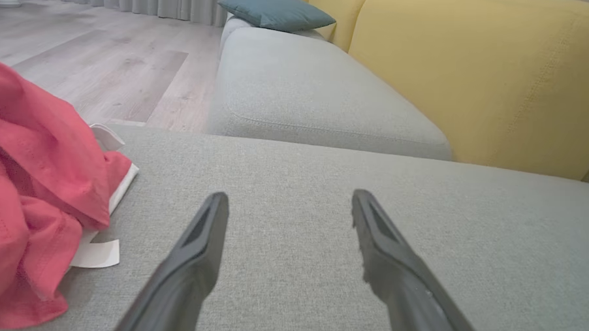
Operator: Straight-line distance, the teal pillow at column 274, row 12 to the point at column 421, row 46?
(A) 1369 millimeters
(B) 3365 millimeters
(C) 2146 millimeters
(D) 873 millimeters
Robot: D
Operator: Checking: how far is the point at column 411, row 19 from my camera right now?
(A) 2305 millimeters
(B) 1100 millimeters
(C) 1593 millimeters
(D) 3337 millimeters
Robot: B
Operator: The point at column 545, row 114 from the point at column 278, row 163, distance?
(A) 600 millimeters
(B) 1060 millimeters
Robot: A
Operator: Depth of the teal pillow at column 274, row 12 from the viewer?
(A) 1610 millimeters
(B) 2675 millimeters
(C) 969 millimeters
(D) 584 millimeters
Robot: A
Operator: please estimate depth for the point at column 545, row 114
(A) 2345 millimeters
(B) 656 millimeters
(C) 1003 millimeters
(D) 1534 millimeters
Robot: B
